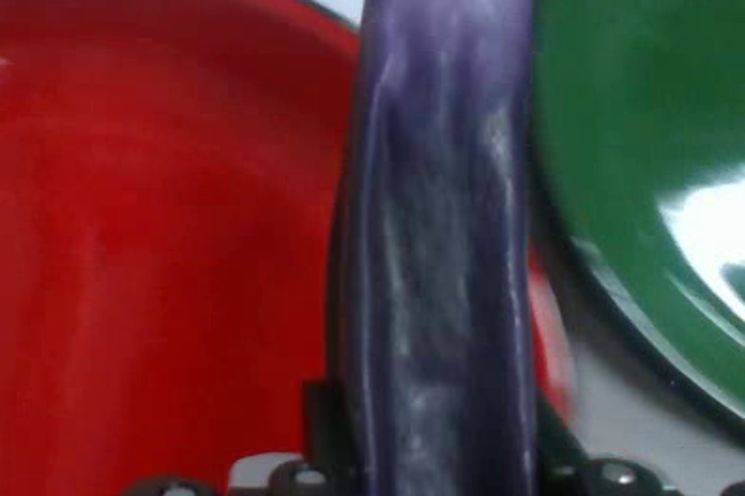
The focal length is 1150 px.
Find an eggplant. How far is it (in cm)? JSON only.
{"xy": [439, 257], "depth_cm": 16.3}
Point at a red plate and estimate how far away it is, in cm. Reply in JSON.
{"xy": [95, 291], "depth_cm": 30.1}
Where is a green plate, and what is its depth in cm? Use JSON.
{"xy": [702, 141], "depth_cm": 29.9}
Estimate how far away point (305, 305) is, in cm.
29.6
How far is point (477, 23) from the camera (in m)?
0.172
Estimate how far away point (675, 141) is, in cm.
29.9
